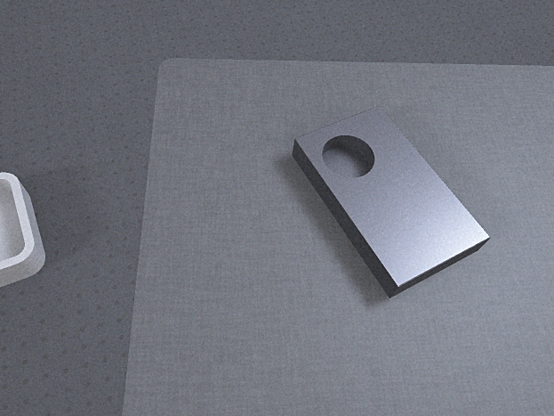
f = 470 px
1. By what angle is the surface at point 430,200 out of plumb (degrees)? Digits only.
90
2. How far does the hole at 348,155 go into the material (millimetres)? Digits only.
11
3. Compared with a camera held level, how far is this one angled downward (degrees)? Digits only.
59
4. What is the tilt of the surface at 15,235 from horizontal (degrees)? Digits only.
0
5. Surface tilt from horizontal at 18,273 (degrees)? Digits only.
90
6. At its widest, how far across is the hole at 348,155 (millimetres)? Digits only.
29
